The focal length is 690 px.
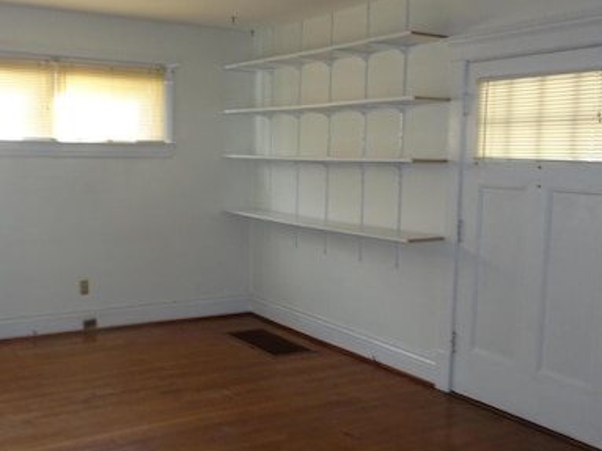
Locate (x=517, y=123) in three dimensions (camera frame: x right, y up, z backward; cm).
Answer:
(120, 57, -402)

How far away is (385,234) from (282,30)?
88.4 inches

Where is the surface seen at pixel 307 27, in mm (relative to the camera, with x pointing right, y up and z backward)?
(42, 1579, -5546)

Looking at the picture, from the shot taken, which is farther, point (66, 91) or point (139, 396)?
point (66, 91)

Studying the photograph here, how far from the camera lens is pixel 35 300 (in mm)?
5258

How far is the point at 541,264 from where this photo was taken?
12.8 feet

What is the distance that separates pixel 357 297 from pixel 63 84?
9.16ft

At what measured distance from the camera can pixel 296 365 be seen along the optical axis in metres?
4.89

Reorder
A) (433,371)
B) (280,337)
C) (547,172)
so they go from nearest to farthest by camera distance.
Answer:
(547,172) → (433,371) → (280,337)

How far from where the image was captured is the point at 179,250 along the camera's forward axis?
19.6 ft

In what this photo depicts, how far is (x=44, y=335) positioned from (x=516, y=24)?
3.99 metres

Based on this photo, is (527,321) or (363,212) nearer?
(527,321)

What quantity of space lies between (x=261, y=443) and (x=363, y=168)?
7.52 ft

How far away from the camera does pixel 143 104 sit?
5.65 metres

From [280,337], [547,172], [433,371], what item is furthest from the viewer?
[280,337]

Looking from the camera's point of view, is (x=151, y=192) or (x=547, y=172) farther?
(x=151, y=192)

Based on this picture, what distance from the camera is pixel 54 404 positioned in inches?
153

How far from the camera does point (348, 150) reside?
521 cm

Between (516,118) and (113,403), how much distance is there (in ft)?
9.30

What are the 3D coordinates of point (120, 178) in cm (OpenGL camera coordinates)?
(-150, 39, -558)

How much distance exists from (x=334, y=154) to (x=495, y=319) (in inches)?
72.6

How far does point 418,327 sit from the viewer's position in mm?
4669

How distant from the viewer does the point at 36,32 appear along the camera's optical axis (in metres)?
5.07
